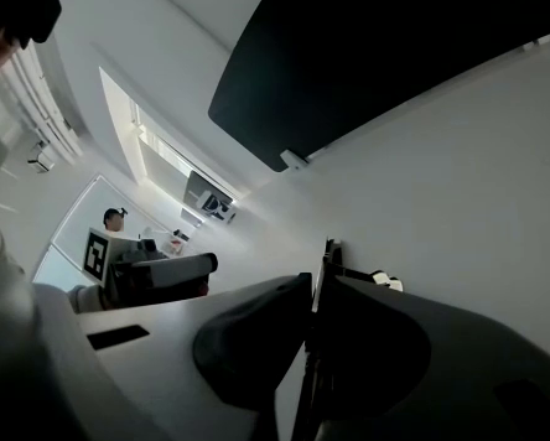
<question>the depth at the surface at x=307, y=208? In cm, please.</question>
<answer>33.1</answer>
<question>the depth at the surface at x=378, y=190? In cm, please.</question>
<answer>20.4</answer>
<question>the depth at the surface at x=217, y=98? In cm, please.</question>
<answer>35.3</answer>
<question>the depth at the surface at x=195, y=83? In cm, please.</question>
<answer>50.4</answer>
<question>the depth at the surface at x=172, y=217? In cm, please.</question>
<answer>267.9</answer>
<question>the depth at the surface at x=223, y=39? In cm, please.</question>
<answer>33.5</answer>
